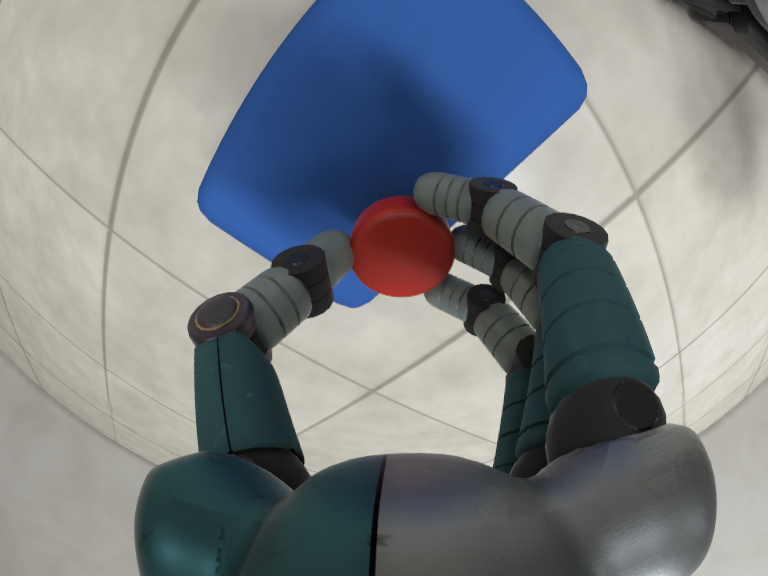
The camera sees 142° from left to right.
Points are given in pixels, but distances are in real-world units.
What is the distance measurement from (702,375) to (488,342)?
1.251 meters

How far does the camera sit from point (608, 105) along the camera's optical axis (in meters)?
0.268

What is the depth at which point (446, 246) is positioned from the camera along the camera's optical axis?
0.186 m

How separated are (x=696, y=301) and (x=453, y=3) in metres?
0.780

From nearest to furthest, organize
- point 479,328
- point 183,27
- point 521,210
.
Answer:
1. point 521,210
2. point 479,328
3. point 183,27

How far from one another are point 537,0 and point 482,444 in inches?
39.02

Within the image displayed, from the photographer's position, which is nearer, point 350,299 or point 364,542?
point 364,542

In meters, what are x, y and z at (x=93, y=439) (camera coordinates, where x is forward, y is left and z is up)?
(1.129, 1.765, -0.921)

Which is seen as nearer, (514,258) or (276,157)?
(514,258)

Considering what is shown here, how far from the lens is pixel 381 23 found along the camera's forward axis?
0.159 metres

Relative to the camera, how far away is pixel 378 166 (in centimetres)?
22.7

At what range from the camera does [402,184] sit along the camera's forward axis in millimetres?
236

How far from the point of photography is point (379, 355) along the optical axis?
54.7cm

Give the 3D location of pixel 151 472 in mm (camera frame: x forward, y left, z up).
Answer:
(47, 52, -42)

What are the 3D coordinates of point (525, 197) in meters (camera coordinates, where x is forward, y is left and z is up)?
(0.130, -0.066, 0.042)

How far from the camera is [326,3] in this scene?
0.492ft

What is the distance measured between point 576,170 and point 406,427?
0.668m

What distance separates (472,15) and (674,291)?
2.114ft

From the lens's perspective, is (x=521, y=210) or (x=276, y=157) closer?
(x=521, y=210)

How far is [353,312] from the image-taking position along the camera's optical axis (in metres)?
0.484

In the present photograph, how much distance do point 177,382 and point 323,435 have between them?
419mm

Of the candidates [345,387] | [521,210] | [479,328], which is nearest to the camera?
[521,210]

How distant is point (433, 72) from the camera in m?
0.181
